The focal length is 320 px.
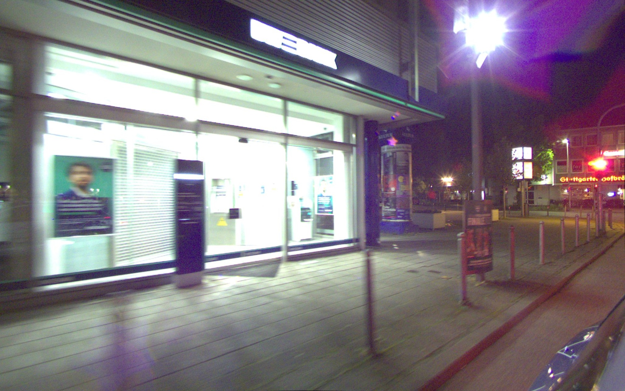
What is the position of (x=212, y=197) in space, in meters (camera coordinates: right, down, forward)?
(-2.86, 0.17, 9.63)

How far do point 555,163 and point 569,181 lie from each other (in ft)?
8.73

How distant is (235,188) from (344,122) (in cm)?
369

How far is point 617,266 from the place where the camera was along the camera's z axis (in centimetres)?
693

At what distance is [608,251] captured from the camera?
8929 mm

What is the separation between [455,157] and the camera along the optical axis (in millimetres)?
61545

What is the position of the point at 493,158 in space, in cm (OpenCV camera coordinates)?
(1291, -224, 2246)

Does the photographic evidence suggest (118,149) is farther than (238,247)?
No

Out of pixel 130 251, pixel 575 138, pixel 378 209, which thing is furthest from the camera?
pixel 575 138

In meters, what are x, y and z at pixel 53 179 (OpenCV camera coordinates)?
(-3.73, -0.17, 4.73)

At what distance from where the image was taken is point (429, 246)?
9041mm

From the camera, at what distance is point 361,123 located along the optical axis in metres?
8.60

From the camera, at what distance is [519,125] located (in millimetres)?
40684

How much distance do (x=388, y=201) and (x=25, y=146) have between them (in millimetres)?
10932

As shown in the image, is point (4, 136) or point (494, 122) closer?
point (4, 136)

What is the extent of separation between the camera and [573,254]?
25.7 ft

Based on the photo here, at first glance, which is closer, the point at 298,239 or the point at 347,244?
the point at 347,244

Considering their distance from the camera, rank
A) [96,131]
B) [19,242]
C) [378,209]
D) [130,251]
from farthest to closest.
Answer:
[378,209]
[130,251]
[96,131]
[19,242]

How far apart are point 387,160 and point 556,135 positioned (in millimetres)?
40434

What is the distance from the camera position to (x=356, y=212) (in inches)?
343

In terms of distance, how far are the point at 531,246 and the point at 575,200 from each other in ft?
153

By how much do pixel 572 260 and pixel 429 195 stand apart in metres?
62.4

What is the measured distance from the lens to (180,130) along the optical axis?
5733 millimetres
